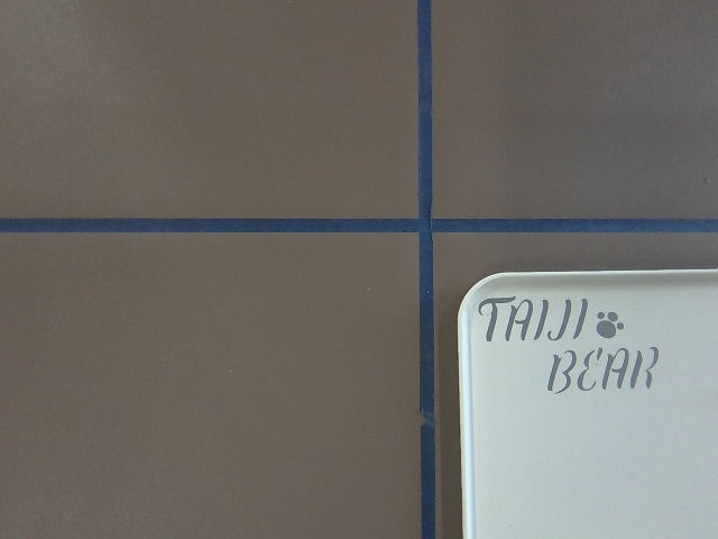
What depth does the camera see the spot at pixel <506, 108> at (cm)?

37.6 cm or so.

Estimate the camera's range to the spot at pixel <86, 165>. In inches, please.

That's 14.3 in.

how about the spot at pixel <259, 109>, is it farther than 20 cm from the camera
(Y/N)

Y

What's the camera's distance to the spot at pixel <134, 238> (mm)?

Depth: 363 mm.

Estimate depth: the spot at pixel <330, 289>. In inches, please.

I'd estimate 14.5 in.

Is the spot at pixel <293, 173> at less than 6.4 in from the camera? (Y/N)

N

